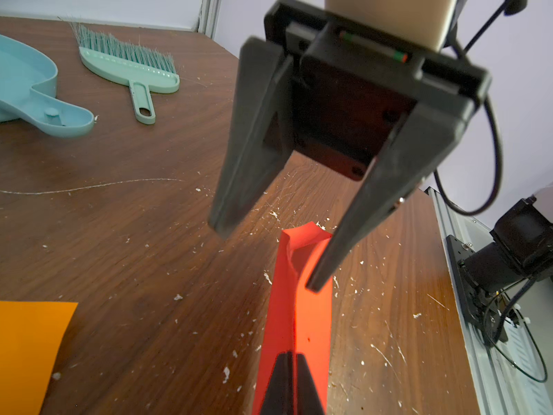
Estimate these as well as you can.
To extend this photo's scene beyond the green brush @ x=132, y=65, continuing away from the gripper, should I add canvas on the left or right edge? left
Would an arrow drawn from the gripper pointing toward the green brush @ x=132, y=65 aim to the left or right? left
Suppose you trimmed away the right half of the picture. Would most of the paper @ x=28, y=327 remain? yes
